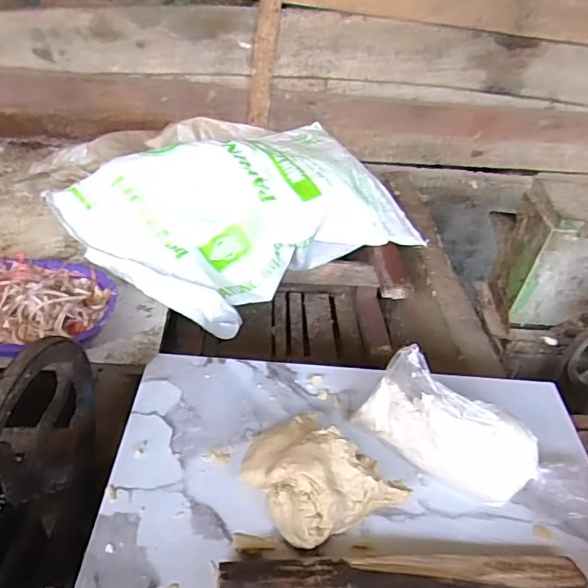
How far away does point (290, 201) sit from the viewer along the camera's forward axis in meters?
1.006

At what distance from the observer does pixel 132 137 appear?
1345 millimetres

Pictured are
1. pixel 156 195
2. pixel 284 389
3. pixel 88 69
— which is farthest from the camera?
pixel 88 69

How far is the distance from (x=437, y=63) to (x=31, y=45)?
1065 millimetres

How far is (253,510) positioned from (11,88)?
134.3 cm

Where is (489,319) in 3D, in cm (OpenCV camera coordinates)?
(36.9, 4.8, 98.8)

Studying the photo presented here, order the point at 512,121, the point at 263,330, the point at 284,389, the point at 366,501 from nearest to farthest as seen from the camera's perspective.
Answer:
1. the point at 366,501
2. the point at 284,389
3. the point at 263,330
4. the point at 512,121

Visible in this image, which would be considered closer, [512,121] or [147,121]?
[147,121]

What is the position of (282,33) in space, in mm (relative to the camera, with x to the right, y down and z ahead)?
(-31, -676, 1357)

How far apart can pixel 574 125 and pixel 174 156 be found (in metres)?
1.289

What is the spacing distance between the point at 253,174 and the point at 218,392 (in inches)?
21.74

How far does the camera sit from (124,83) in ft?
4.581

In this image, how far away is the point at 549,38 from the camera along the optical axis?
4.694 ft

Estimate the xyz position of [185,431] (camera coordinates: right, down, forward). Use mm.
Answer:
(-114, 144, 547)

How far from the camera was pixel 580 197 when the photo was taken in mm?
887

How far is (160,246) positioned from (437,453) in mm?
679

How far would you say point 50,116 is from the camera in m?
1.424

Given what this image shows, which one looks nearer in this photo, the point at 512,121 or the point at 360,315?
the point at 360,315

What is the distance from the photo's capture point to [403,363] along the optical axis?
503 mm

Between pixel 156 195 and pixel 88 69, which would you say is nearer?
pixel 156 195

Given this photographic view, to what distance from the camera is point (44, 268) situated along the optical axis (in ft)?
3.066

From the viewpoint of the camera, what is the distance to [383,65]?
4.727ft

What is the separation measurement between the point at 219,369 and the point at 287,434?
14.3 cm
